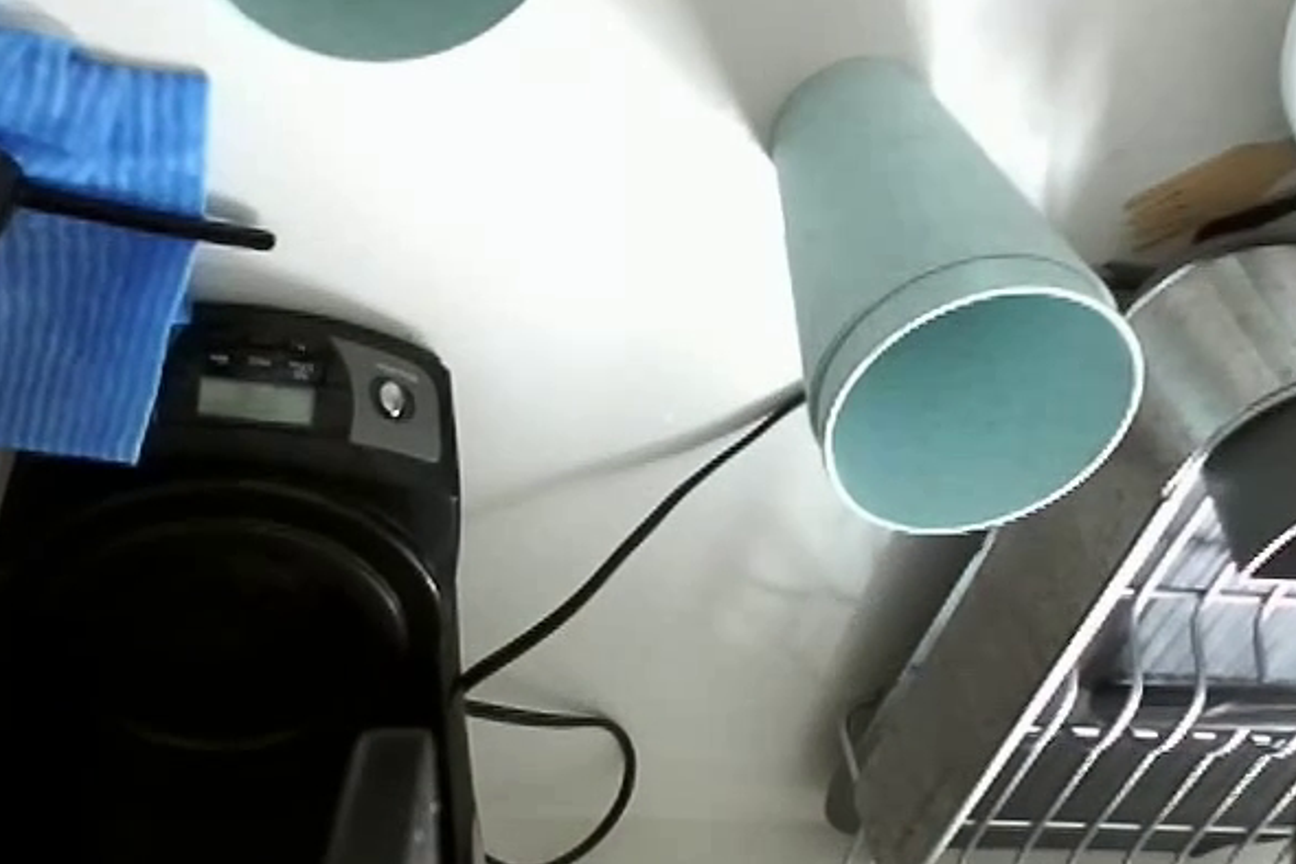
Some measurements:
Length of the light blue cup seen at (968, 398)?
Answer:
Somewhere around 13.8 centimeters.
